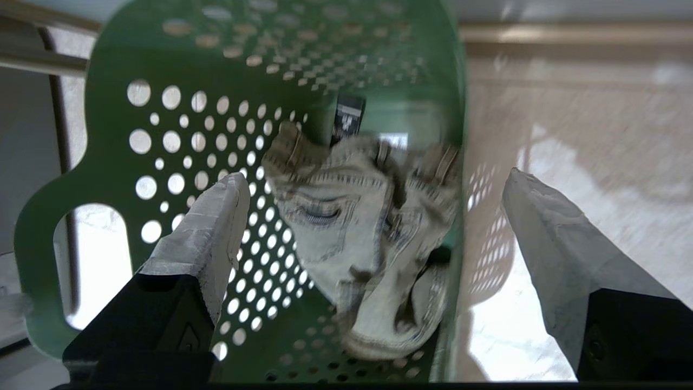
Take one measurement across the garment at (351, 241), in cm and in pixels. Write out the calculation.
Actual span ≈ 25.8 cm
Edge pixels: (340, 331), (366, 136)
Span in the image = √((366 − 340)² + (331 − 136)²) = 197 px
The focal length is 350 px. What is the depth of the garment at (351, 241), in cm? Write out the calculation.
Distance = focal length × actual span / span in the image = 350 × 25.8 / 197 = 45.8 cm
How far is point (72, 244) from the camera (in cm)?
83.6
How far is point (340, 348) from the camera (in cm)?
44.0
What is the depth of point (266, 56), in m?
0.35
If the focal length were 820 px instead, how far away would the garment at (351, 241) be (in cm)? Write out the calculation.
Distance = focal length × actual span / span in the image = 820 × 25.8 / 197 = 107.4 cm
